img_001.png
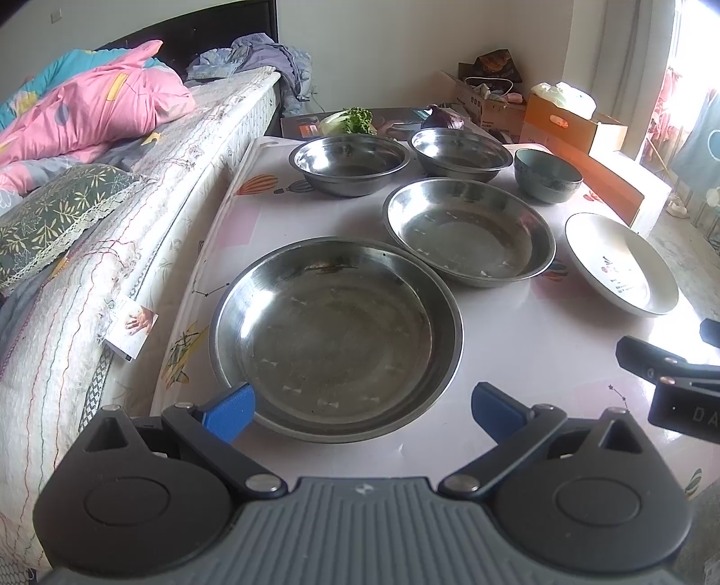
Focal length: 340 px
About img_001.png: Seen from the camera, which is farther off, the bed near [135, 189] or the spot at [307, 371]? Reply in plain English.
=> The bed near [135, 189] sits farther back.
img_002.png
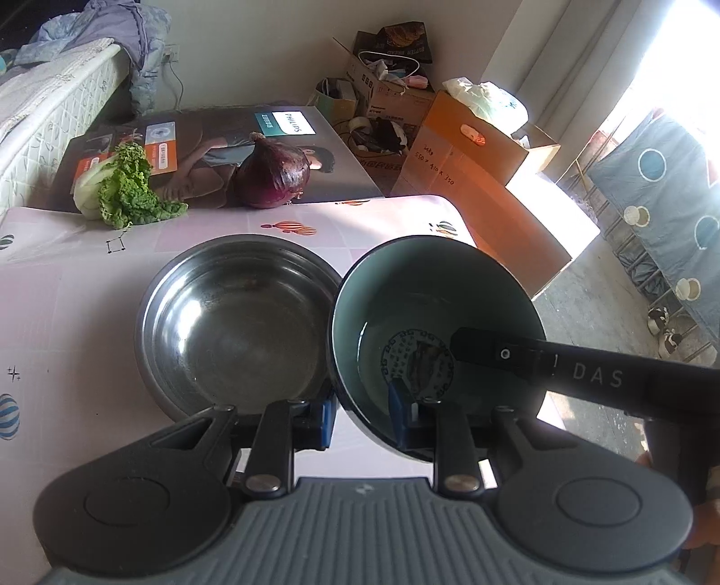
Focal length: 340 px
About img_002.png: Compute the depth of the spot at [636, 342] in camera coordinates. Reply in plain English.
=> It's about 133.2 centimetres away.
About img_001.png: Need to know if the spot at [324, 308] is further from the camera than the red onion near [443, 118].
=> No.
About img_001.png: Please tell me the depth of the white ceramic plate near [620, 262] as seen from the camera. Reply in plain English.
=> Approximately 34.9 centimetres.
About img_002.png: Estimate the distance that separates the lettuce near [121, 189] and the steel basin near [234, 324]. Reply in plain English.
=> Straight line: 22.8 centimetres.
